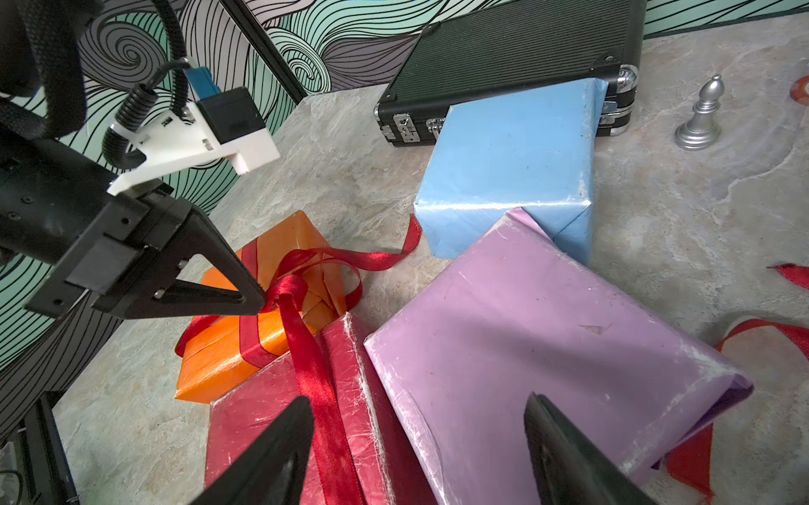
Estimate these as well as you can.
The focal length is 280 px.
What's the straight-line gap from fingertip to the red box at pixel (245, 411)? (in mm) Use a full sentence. Measured from the fingertips, the red box is 174 mm away.
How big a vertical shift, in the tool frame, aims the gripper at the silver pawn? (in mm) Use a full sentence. Measured in the wrist cam image, the silver pawn's vertical distance from the end effector's aim line is 63 mm up.
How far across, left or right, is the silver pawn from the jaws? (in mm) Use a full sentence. Seen from the wrist camera, the silver pawn is offset from the fingertips by 252 mm right.
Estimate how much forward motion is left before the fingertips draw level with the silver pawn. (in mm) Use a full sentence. In the gripper's forward direction, the gap from the tips to the silver pawn measures 209 mm.
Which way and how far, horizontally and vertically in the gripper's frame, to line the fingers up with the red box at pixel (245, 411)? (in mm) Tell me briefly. It's 121 mm left and 102 mm down.
